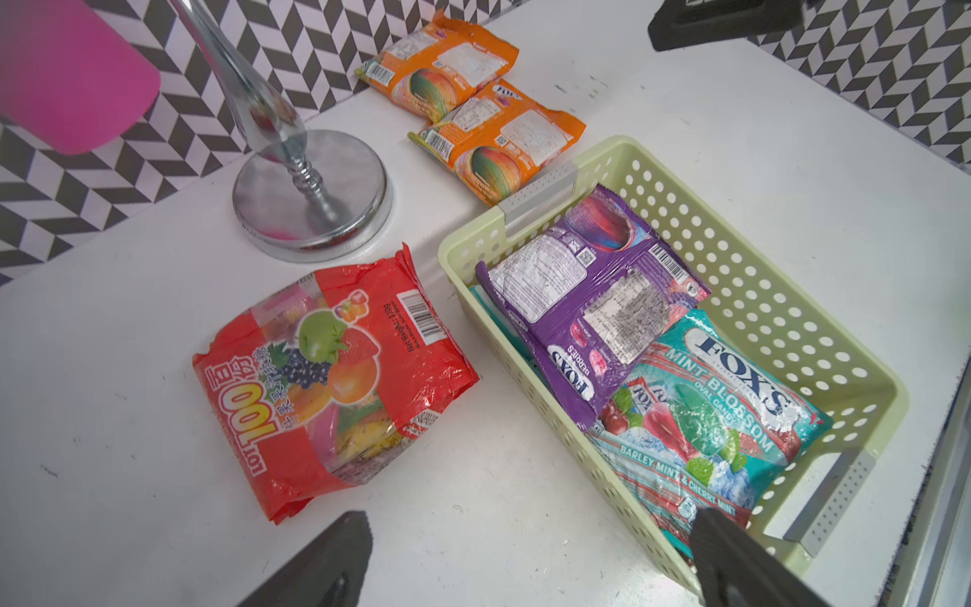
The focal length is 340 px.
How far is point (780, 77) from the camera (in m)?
0.497
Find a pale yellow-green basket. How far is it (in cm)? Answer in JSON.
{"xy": [620, 158], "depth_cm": 32.3}
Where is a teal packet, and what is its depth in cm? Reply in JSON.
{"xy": [737, 416], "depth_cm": 25.0}
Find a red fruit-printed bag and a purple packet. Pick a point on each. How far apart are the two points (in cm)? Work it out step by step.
Red fruit-printed bag: at (337, 378), depth ~ 24.2 cm
Purple packet: at (592, 309), depth ~ 25.6 cm
Offset across the image ~ 19.1 cm
Depth offset = 25.6 - 24.2 = 1.4 cm
Total distance = sqrt(offset across the image**2 + depth offset**2) = sqrt(19.1**2 + 1.4**2) = 19.2 cm
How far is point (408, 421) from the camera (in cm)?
24.1
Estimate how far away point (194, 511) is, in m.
0.253
